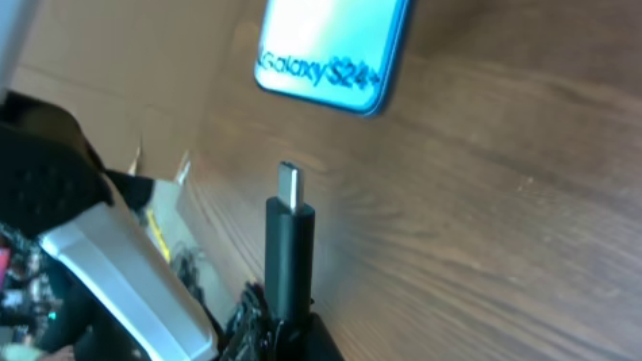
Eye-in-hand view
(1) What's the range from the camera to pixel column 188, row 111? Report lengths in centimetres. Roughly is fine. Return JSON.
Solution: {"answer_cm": 90}
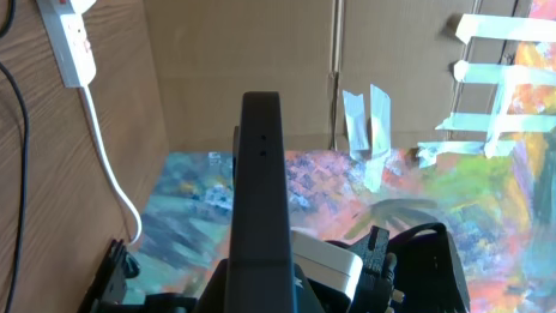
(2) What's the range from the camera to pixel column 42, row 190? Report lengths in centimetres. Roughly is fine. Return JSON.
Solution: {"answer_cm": 47}
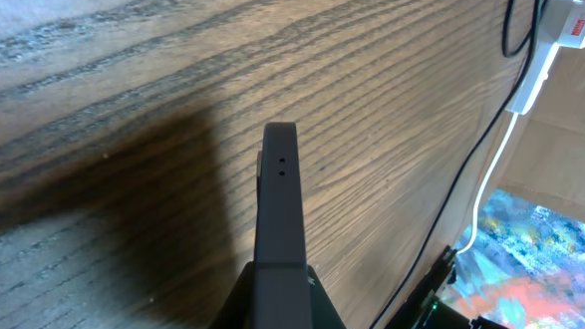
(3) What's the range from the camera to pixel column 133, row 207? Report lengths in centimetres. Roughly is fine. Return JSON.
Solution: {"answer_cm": 9}
